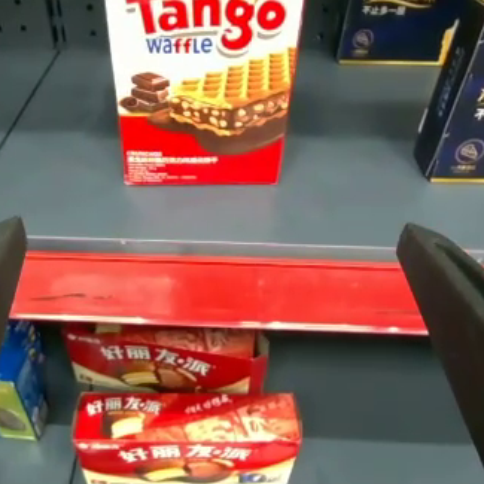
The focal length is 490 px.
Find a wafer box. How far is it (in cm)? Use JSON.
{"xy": [203, 79], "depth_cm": 25.8}
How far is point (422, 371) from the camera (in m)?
0.648
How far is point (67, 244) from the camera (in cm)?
27.3
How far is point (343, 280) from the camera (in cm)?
25.7
